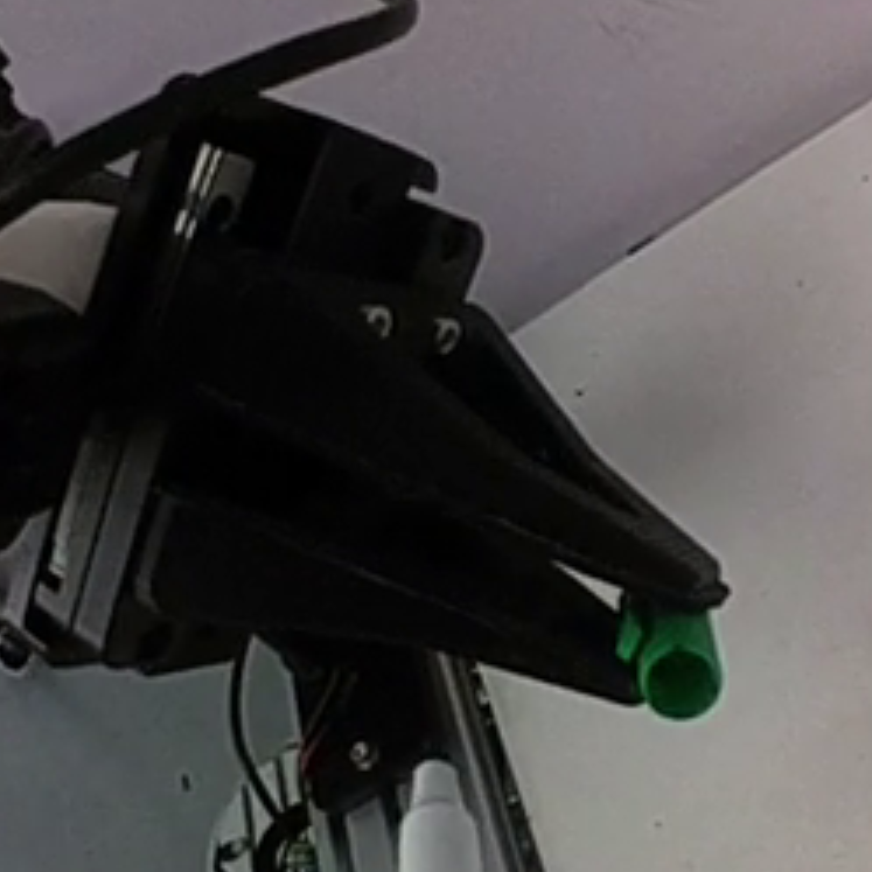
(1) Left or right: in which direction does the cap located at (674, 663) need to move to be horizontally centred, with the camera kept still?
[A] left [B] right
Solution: [A] left
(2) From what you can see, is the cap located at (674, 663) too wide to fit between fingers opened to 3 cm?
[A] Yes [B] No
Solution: [B] No
